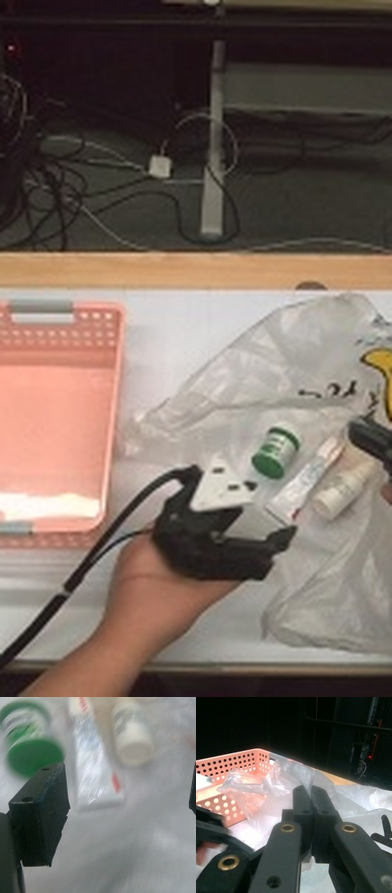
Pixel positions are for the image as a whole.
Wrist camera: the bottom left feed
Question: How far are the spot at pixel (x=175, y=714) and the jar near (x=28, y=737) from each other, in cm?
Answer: Approx. 15.2 cm

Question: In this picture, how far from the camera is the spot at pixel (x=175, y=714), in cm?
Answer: Approx. 22.1 cm

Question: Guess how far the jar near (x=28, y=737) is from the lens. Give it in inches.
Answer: Approx. 5.8 in

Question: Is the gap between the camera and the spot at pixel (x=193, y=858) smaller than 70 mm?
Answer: No

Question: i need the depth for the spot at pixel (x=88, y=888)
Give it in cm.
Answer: Approx. 13.1 cm

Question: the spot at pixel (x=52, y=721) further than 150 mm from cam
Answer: Yes

